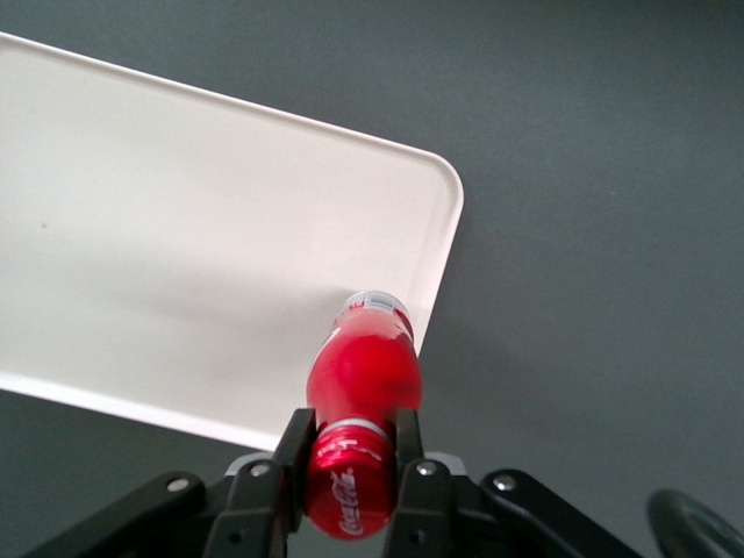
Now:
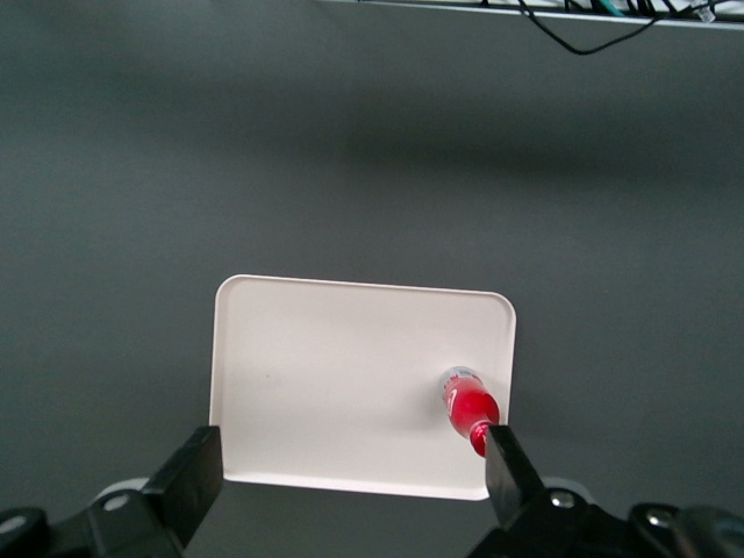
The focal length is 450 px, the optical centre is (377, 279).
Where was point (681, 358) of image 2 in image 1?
[693, 314]
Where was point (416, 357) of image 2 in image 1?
[293, 238]
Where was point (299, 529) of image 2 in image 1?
[76, 466]
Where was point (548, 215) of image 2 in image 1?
[551, 42]
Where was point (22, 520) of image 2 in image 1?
on the gripper
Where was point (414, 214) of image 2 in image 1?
out of view
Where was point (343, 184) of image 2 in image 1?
out of view
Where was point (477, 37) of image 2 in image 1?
out of view
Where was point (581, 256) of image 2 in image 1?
[588, 124]
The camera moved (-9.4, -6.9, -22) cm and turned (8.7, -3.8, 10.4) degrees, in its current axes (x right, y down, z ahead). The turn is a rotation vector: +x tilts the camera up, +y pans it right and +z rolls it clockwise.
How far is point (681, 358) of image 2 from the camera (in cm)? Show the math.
Same point in image 1: (693, 314)
Lens distortion: small
Without the rotation = (693, 314) rotated by (-8.7, 3.8, -10.4) degrees = (752, 322)
Shift in x = 752 - 681 = 71 px
Pixels from centre = 752 - 377 = 375 px
Depth = (focal length × move right - pixels from centre × move ahead) / shift = (450 × (-9.4) - 375 × (-22)) / 71 = (-4230 - (-8250)) / 71 = 4020 / 71 = 56.6 cm
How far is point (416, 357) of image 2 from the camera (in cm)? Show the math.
Same point in image 1: (293, 238)
Lens distortion: small
Without the rotation = (293, 238) rotated by (-8.7, 3.8, -10.4) degrees = (324, 319)
Shift in x = 324 - 416 = -92 px
Pixels from centre = 324 - 377 = -53 px
Depth = (focal length × move right - pixels from centre × move ahead) / shift = (450 × (-9.4) - (-53) × (-22)) / (-92) = (-4230 - 1166) / (-92) = -5396 / (-92) = 58.7 cm
